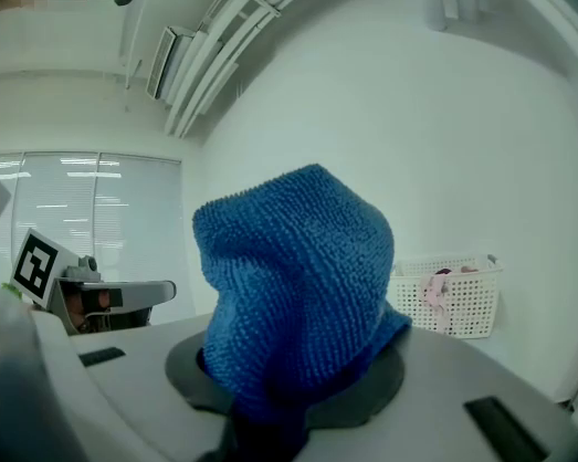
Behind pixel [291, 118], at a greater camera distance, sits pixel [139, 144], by 54 centimetres.
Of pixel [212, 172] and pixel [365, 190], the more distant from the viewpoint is pixel [212, 172].
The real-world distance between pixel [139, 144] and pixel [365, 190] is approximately 249 centimetres.
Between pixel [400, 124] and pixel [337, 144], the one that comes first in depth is pixel [400, 124].
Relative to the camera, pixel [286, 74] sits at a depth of 93 centimetres.
